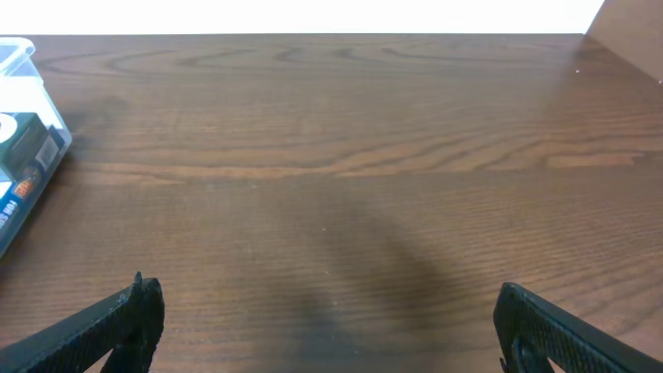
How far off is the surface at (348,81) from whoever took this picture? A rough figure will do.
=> Approx. 457 mm
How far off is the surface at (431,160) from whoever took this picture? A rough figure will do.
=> Approx. 348 mm
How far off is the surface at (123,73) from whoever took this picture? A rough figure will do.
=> Approx. 454 mm
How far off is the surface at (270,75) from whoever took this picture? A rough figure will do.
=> Approx. 462 mm
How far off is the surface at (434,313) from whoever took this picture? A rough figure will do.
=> Approx. 234 mm
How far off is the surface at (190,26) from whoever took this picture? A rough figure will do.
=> Approx. 545 mm
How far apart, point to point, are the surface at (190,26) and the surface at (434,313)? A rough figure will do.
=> Approx. 555 mm
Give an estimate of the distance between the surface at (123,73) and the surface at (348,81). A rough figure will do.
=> Approx. 306 mm
